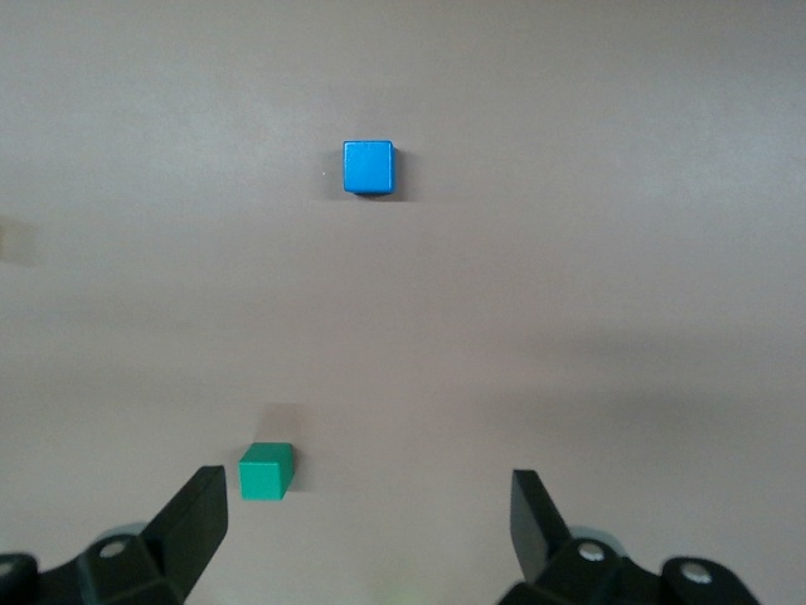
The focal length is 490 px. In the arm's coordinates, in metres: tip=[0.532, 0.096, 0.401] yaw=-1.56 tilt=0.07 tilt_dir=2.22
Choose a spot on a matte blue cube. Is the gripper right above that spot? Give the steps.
Matte blue cube: at (368, 158)
Where the gripper would land: (412, 301)
Offset right in the image ≈ -0.041 m
Offset up in the image ≈ 0.153 m
Image right, in the arm's axes = (cos(yaw), sin(yaw)) = (cos(-1.56), sin(-1.56)) = (0.011, -1.000)
Image up, in the arm's axes = (-sin(yaw), cos(yaw)) = (1.000, 0.011)
Move = offset right · image right + offset up · image up = -0.041 · (0.011, -1.000) + 0.153 · (1.000, 0.011) = (0.153, 0.043) m
New position = tip + move = (0.532, 0.096) + (0.153, 0.043) = (0.685, 0.139) m
Length of the move = √(0.153² + 0.043²) = 0.159 m
Lined up (within 0.02 m)? 0.159 ≥ 0.02, so no
